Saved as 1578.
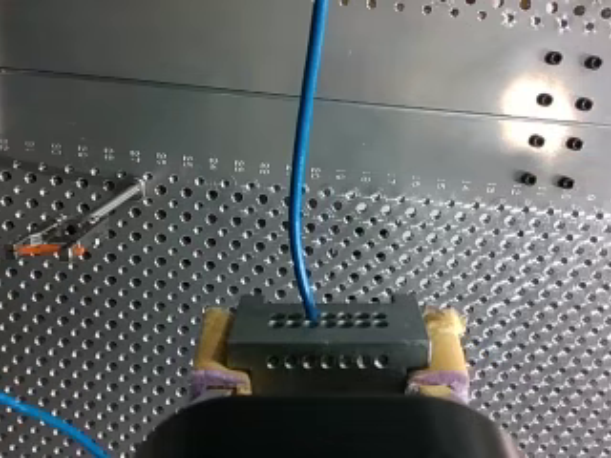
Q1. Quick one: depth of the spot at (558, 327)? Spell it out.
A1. forty-nine centimetres

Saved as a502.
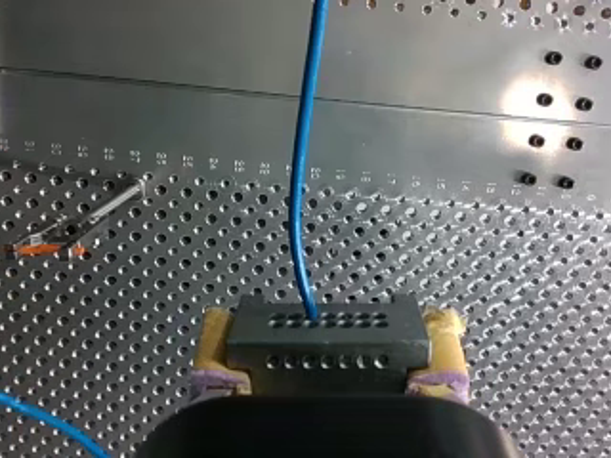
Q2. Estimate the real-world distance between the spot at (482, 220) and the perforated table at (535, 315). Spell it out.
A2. ten centimetres

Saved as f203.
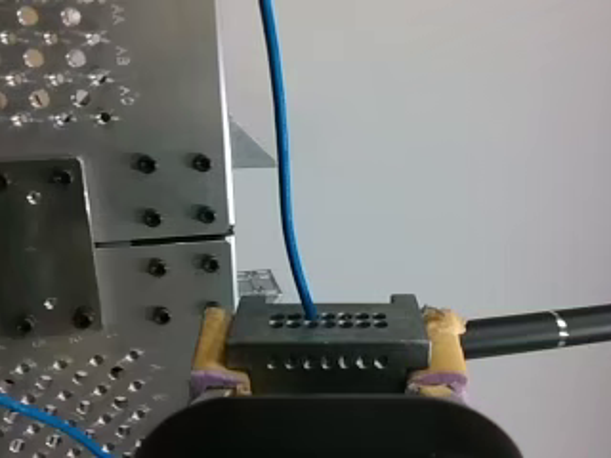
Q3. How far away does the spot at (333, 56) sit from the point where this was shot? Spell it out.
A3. forty-three centimetres

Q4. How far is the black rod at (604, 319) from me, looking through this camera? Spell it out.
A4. forty-six centimetres

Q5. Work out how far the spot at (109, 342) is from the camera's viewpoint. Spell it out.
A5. thirty-four centimetres

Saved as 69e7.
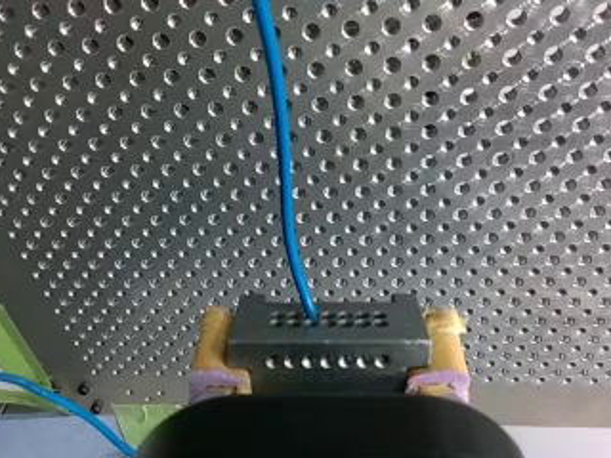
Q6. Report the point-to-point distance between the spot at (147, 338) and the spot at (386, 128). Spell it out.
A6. twenty-six centimetres

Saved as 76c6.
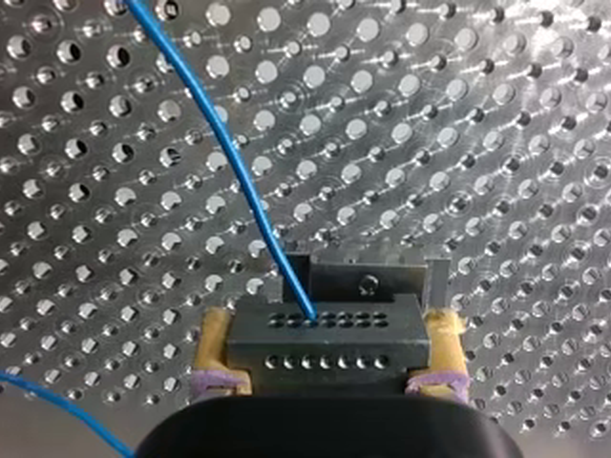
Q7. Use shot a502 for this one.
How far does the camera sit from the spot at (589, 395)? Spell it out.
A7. fifty-one centimetres

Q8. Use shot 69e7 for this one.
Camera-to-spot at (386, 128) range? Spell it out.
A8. thirty-two centimetres

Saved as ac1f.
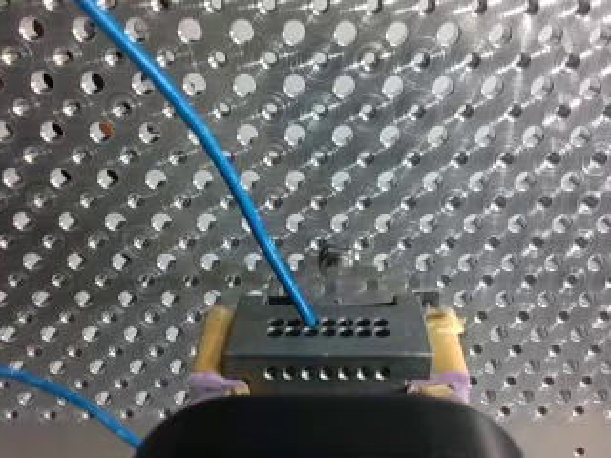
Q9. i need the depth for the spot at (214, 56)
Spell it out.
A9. twenty-three centimetres

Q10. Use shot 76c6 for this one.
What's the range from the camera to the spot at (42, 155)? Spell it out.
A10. twenty-six centimetres

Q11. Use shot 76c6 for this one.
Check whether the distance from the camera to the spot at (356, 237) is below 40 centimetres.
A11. yes

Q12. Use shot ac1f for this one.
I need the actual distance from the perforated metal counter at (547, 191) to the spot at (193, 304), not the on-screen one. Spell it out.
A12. seventeen centimetres

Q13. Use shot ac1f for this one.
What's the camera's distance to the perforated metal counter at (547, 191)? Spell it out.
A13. twenty-five centimetres

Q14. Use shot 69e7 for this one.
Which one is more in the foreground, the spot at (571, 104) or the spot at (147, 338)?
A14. the spot at (571, 104)

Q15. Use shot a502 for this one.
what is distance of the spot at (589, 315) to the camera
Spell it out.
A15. forty-nine centimetres

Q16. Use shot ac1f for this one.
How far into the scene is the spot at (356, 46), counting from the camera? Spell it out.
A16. twenty-three centimetres

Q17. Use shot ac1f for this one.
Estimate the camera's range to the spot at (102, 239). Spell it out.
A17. twenty-six centimetres

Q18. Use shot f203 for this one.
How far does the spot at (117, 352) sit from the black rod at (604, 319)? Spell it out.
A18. thirty-eight centimetres

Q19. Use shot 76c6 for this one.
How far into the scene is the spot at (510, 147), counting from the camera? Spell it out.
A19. twenty-five centimetres

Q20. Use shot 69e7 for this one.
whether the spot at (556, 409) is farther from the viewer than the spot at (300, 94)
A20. yes

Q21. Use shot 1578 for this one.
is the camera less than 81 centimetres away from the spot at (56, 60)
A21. yes

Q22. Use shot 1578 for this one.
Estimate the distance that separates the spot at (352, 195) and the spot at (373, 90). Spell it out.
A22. eight centimetres

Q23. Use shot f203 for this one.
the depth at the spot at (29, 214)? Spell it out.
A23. thirty-one centimetres

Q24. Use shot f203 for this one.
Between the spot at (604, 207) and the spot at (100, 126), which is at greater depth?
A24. the spot at (604, 207)

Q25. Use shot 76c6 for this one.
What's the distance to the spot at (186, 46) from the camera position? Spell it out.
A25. twenty-four centimetres

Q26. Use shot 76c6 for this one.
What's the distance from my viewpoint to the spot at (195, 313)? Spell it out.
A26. twenty-eight centimetres

